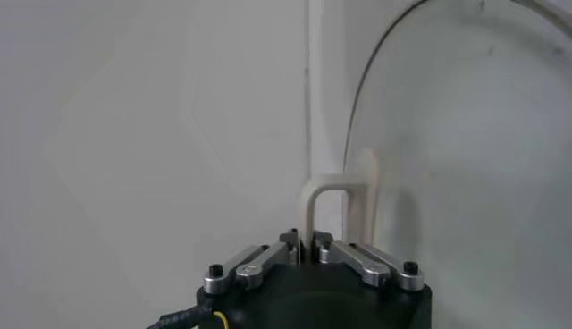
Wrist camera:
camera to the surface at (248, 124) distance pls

54.1 cm

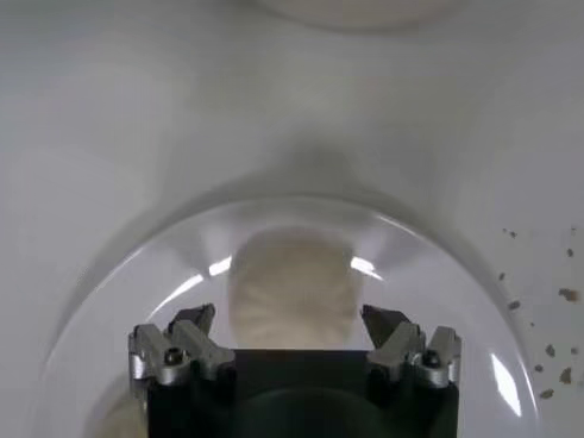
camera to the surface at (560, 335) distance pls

28.4 cm

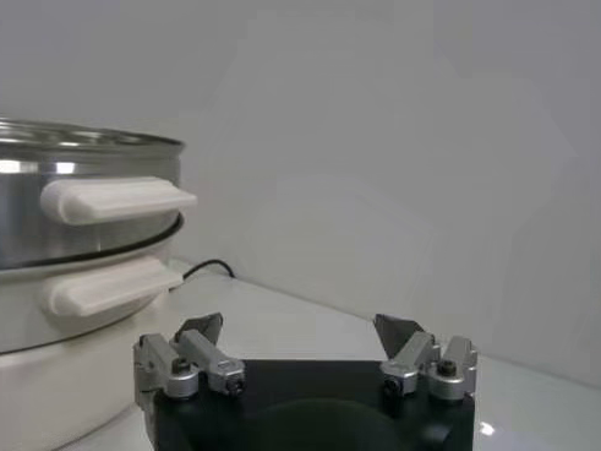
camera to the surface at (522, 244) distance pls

47.9 cm

